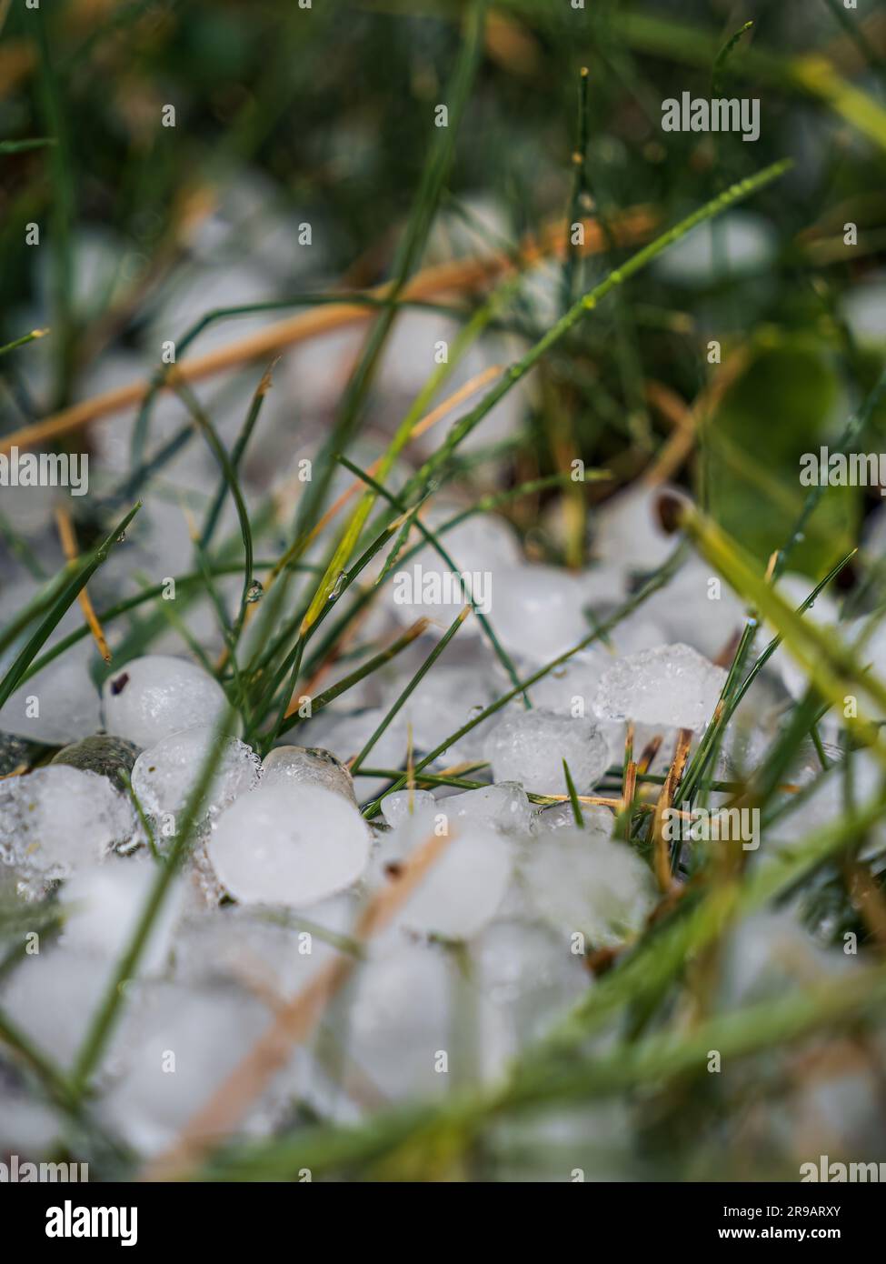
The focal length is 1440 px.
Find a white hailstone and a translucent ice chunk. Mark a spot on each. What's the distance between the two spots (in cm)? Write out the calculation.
White hailstone: pixel (262, 946), depth ≈ 10.1 cm
Translucent ice chunk: pixel (288, 846), depth ≈ 10.3 cm
Offset across the image ≈ 0.7 cm
Depth offset = 10.3 - 10.1 = 0.2 cm
Straight-line distance = sqrt(offset across the image^2 + depth offset^2) = sqrt(0.7^2 + 0.2^2) = 0.7 cm
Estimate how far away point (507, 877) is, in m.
0.103
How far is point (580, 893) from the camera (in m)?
0.102
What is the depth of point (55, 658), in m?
0.125
